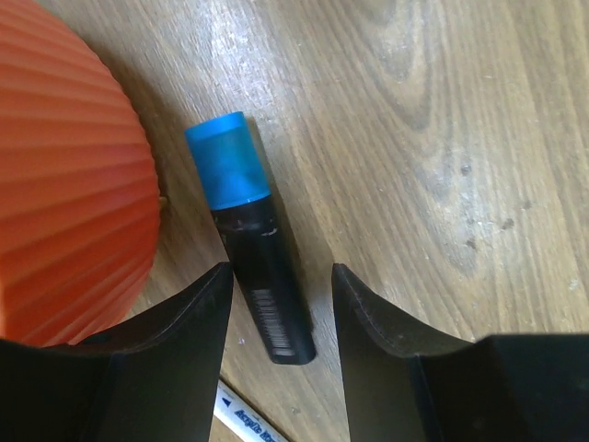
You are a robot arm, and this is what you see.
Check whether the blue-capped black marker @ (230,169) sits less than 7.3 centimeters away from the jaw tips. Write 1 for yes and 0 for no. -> 1
